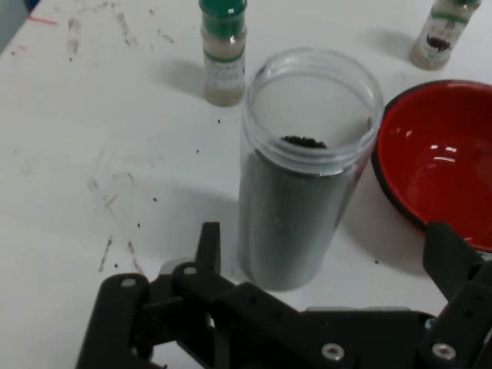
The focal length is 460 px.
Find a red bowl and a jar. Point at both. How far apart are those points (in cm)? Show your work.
Red bowl: pixel (433, 153), depth ≈ 39.0 cm
Jar: pixel (223, 15), depth ≈ 34.5 cm
Difference in the image plane ≈ 19.9 cm
Depth difference = 39.0 - 34.5 = 4.5 cm
Straight-line distance = √(difference in the image plane² + depth difference²) = √(19.9² + 4.5²) = 20.4 cm
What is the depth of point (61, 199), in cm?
36.9
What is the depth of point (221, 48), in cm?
37.0
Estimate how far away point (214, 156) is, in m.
0.396
